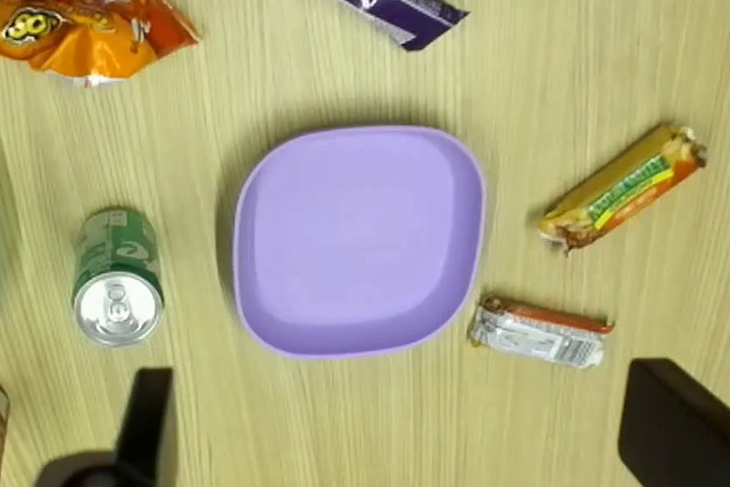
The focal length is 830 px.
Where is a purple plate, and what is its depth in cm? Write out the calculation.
Position in the image: (361, 233)
Endpoints: (233, 242), (482, 242)
Apparent size = 482 − 233 = 249 px
True size ≈ 18.4 cm
Distance from the camera = focal length × true size / apparent size = 830 × 18.4 / 249 = 61.3 cm
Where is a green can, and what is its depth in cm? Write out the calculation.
Position in the image: (117, 249)
Endpoints: (75, 277), (159, 277)
Apparent size = 159 − 75 = 84 px
True size ≈ 5.1 cm
Distance from the camera = focal length × true size / apparent size = 830 × 5.1 / 84 = 50.4 cm
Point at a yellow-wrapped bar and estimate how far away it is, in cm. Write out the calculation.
Position in the image: (622, 187)
Endpoints: (603, 165), (637, 213)
Apparent size = √((637 − 603)² + (213 − 165)²) = 59 px
True size ≈ 4.4 cm
Distance from the camera = focal length × true size / apparent size = 830 × 4.4 / 59 = 61.9 cm
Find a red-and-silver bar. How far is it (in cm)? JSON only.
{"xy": [541, 333], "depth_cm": 67.3}
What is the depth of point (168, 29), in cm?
49.8
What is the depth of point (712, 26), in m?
0.581
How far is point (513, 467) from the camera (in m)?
0.768
